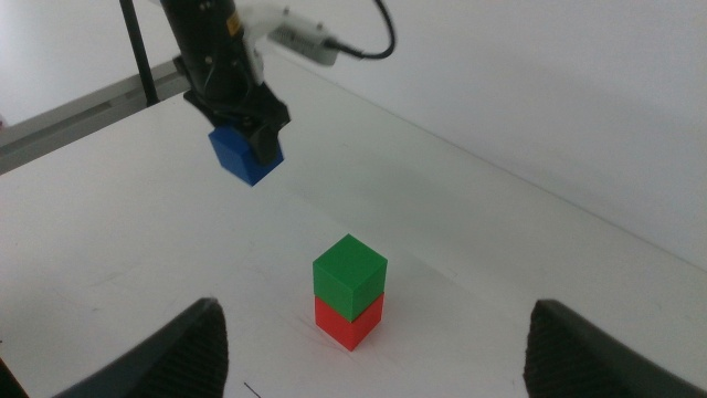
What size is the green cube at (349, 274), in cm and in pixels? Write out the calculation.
Real span ≈ 6.7 cm
Edges: (327, 303), (369, 249)
Span in the image = sqrt((369 - 327)^2 + (303 - 249)^2) = 68 px
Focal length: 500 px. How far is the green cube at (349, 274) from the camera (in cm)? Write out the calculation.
Depth = focal length * real span / span in the image = 500 * 6.7 / 68 = 49.3 cm
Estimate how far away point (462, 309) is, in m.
0.553
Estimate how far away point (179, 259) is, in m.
0.580
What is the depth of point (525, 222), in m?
0.657
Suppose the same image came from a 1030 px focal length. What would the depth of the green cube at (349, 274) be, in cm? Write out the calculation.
Depth = focal length * real span / span in the image = 1030 * 6.7 / 68 = 101.5 cm
